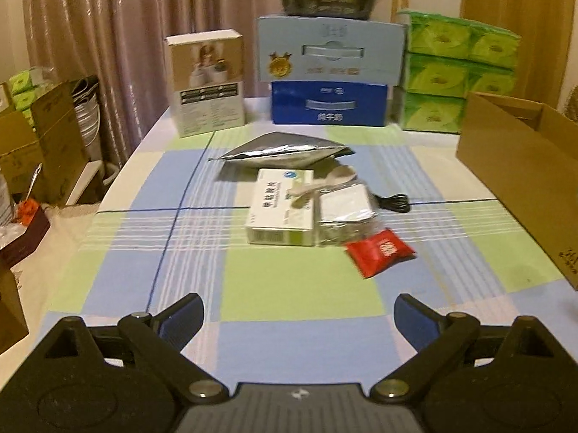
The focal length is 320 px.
To grasp the white-green box at pixel x=279, y=218, the gripper must open about 71 millimetres.
The width across the red packet at pixel x=377, y=253 works out to 36 millimetres.
From the white-green box at pixel x=279, y=218 to the red packet at pixel x=377, y=253 it is 110 millimetres.
